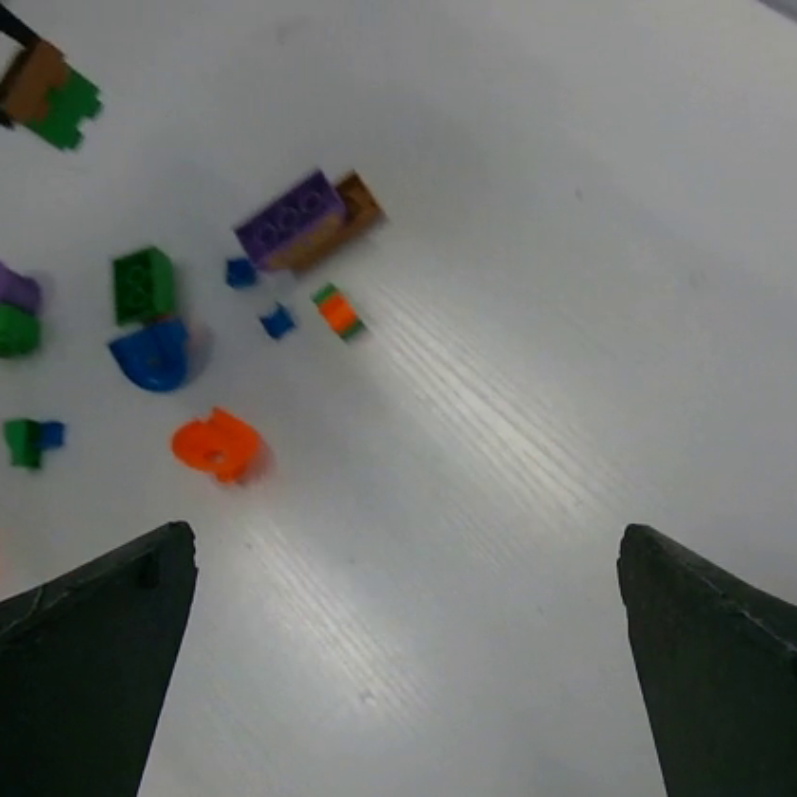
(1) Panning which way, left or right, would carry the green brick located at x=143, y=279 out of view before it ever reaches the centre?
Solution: right
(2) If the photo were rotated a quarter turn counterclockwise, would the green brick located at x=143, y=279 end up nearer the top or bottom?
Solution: bottom
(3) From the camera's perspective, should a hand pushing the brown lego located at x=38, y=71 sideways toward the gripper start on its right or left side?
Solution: left
